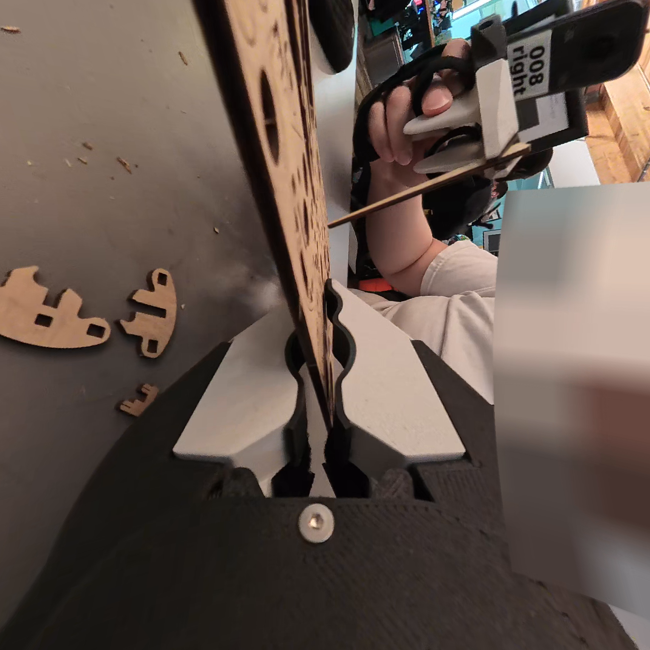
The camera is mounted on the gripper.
The distance from the camera to the spot at 0,268 comes out to 0.07 m.
From the viewpoint of this photo, the spot at 617,43 is 0.19 m away.
The spot at 109,279 sits 0.09 m from the camera.
From where the picture was taken, the spot at 429,13 is about 3.05 m away.
The spot at 381,384 lies at roughly 0.08 m from the camera.
Weighing the spot at 198,284 against the spot at 101,214 for camera distance, the nearer is the spot at 101,214.
